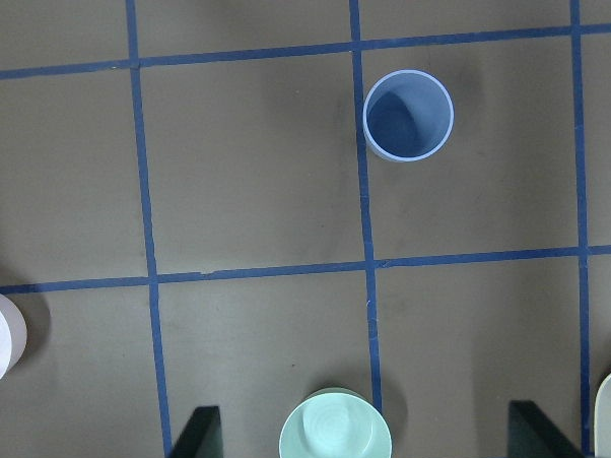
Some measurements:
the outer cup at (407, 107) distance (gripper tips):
15.8 inches
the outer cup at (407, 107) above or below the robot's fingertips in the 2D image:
above
